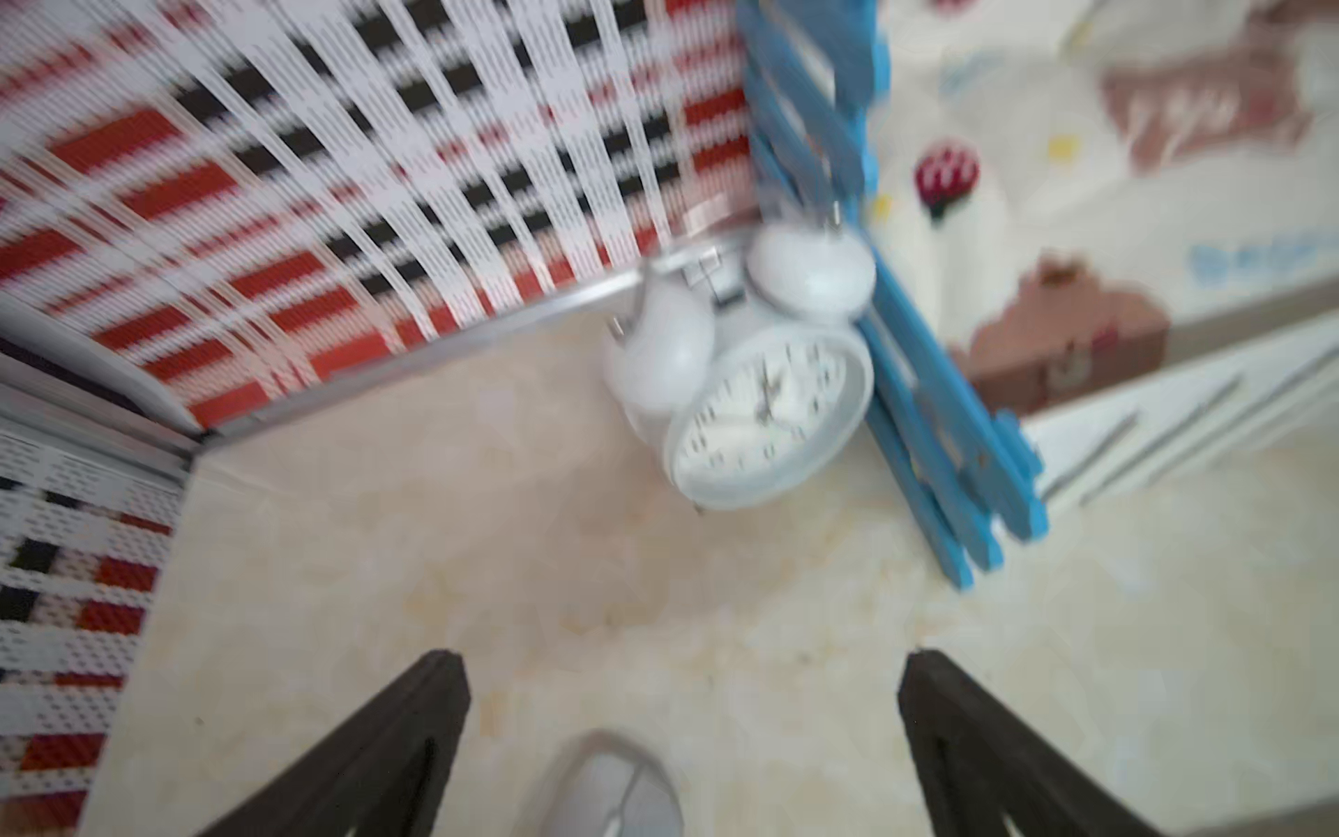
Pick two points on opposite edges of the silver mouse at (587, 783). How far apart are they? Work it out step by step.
Actual size ≈ 6.3 cm
Edge pixels: (539, 783), (671, 783)
Size in pixels = 671 - 539 = 132 px
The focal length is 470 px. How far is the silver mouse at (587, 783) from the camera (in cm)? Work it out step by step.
Depth = focal length · actual size / size in pixels = 470 · 6.3 / 132 = 22.4 cm
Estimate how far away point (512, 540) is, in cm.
28.4
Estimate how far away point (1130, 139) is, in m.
0.201
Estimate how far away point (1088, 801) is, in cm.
5.9
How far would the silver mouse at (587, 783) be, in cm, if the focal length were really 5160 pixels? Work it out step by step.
Depth = focal length · actual size / size in pixels = 5160 · 6.3 / 132 = 246.3 cm
